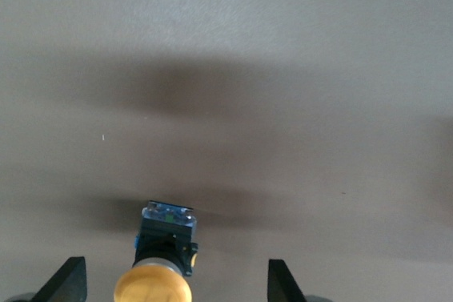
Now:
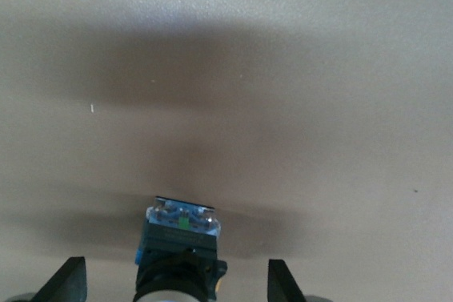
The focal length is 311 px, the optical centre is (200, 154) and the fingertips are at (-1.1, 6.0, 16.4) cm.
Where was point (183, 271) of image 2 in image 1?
[167, 249]
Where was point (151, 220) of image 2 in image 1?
[145, 216]
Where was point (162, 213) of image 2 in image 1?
[153, 212]
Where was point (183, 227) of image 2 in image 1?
[168, 221]
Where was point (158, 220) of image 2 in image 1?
[151, 216]
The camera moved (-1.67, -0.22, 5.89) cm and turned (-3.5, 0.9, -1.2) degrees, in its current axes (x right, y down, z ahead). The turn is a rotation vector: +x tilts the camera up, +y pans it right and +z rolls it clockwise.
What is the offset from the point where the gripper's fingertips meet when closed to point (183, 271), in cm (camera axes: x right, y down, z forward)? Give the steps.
Match in image 1: (167, 249)
Lens distortion: small
With the camera's turn undone = (167, 249) rotated by (3.5, -0.9, 1.2) degrees = (161, 228)
Disparity in y = 228 - 271 = -43 px
Pixels from centre = 228 - 154 = 74 px
Depth = (focal length × move down - pixels from centre × move ahead) / disparity = (311 × (-0.22) - 74 × 5.89) / (-43) = (-68.42 - 435.86) / (-43) = -504.28 / (-43) = 11.7 cm
Right of the camera = (x - centre x) × depth / focal length = (183 - 200) × 11.7 / 311 = -0.6 cm
Down from the camera = (y - centre y) × depth / focal length = (271 - 154) × 11.7 / 311 = 4.4 cm
From the fingertips = (right, down, depth) - fingertips = (-0.6, 4.4, 11.7) - (-1.1, 6.0, 16.4) = (0.5, -1.6, -4.7) cm
Between the fingers? no
